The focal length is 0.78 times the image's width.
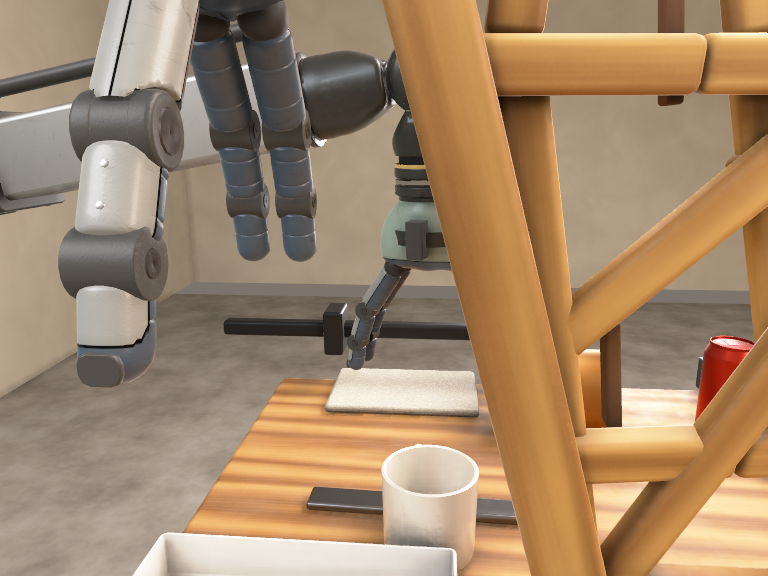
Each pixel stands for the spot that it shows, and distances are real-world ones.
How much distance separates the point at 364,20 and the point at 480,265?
467.8 cm

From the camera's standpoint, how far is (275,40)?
226mm

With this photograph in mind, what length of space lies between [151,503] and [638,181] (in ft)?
13.545

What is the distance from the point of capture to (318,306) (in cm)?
449.3

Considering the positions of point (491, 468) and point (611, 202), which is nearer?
point (491, 468)

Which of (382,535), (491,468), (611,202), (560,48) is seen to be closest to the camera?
(560,48)

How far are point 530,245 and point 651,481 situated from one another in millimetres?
212

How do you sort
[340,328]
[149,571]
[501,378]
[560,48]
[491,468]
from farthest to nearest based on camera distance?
[340,328] → [491,468] → [149,571] → [501,378] → [560,48]

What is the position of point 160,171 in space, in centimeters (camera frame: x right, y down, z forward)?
(-5.5, -2.9, 15.0)

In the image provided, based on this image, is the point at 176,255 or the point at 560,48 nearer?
the point at 560,48

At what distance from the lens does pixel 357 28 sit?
15.208 ft

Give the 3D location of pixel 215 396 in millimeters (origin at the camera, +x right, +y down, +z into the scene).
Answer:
(-822, 529, 2962)

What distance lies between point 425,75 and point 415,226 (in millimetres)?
134

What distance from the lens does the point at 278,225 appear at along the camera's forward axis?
16.646 ft

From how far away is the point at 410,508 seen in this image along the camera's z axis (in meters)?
0.528

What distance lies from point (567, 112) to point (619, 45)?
15.084 ft

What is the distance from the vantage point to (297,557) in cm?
53.1

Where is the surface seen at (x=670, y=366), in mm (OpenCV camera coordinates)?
(1555, 426, 3297)

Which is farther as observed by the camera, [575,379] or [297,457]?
[297,457]

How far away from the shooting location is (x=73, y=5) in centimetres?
350.0

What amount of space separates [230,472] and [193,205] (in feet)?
15.404

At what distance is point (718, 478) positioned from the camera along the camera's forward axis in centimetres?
44.8

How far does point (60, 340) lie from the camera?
135.06 inches
